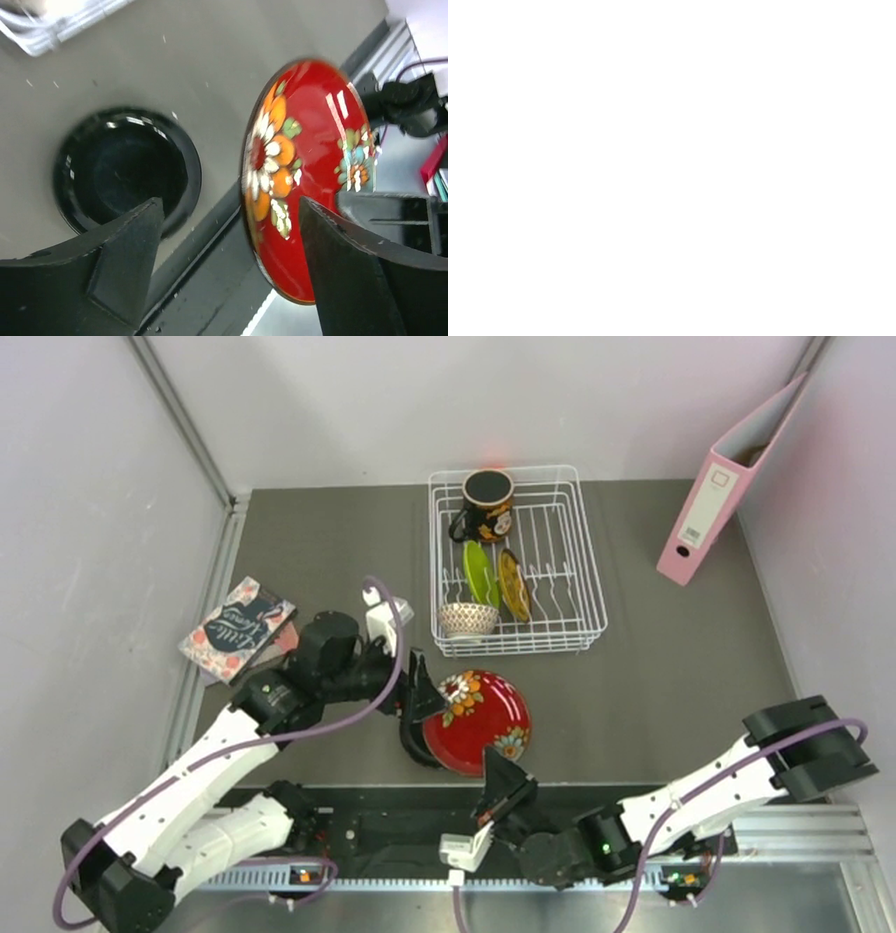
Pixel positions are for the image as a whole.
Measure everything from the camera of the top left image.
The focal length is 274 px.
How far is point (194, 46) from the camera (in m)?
0.339
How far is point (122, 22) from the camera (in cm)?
29.3
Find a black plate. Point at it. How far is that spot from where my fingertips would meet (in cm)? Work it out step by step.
Where the fingertips would meet: pixel (229, 203), depth: about 14.9 cm
Black plate: pixel (126, 168), depth: about 28.9 cm
Forward = object depth - fingertip depth = 28.9 - 14.9 = 14.0 cm
Right of the fingertips: about -10.7 cm
Down from the fingertips: about -1.9 cm
Distance = sqrt(forward^2 + right^2 + down^2) = sqrt(14.0^2 + (-10.7)^2 + (-1.9)^2) = 17.7 cm
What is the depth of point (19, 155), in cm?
24.3
